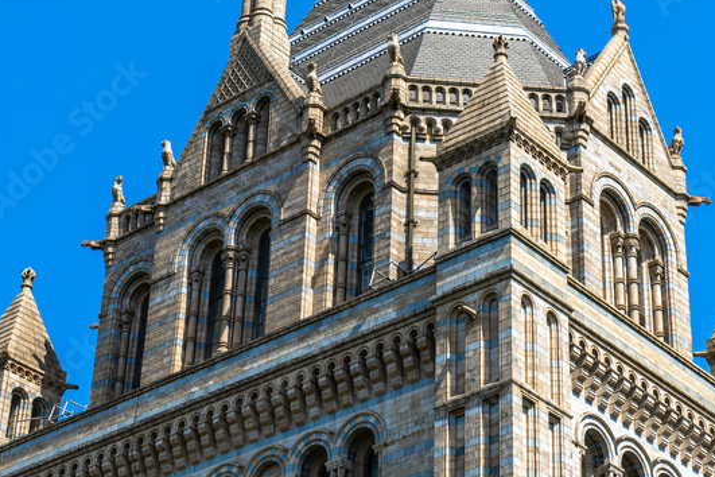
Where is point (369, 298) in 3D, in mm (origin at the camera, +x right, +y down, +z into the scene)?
(299, 1477, 41429)

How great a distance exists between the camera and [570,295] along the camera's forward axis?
39818mm

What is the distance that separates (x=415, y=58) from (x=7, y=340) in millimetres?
15060

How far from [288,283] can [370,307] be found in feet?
16.8

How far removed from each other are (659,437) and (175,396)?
1273 centimetres

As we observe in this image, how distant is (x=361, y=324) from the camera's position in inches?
1622

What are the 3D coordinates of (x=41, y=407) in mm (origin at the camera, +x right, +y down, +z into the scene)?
(-9638, 5144, 51247)

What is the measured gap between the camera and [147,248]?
169 ft

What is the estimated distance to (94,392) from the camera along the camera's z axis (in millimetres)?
49913

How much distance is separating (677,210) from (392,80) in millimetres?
9596

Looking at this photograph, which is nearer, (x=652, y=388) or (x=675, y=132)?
(x=652, y=388)

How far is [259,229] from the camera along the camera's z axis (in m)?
48.6

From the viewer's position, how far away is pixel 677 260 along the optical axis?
159 feet

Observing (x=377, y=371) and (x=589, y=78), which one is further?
(x=589, y=78)

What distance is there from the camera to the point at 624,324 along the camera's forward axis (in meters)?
41.7

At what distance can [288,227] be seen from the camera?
154 feet

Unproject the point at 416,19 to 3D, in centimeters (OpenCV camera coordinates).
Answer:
(186, -685, 5233)

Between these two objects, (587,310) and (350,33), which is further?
(350,33)

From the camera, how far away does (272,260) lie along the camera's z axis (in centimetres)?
4695

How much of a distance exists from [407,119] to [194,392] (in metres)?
9.58

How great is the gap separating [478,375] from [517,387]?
113cm
